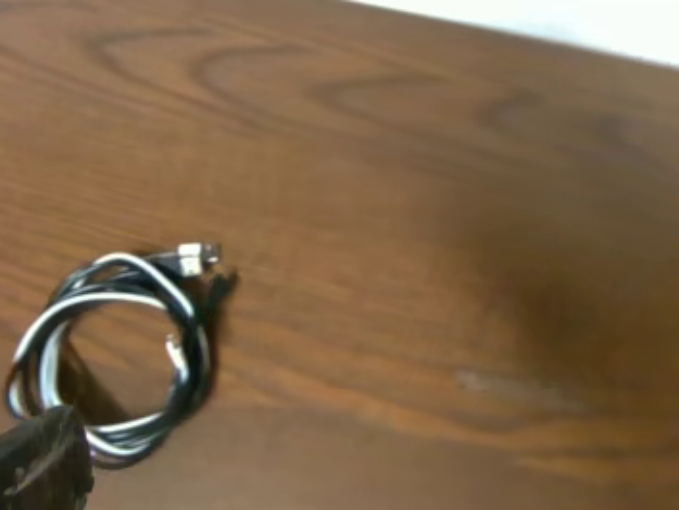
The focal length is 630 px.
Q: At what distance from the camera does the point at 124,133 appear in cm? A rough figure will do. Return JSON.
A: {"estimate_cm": 49}
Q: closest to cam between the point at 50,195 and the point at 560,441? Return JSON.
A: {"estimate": "point at 560,441"}
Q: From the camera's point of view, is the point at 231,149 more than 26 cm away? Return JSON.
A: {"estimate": true}
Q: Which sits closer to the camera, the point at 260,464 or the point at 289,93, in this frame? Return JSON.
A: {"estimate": "point at 260,464"}
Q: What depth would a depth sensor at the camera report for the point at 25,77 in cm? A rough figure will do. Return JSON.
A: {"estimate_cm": 52}
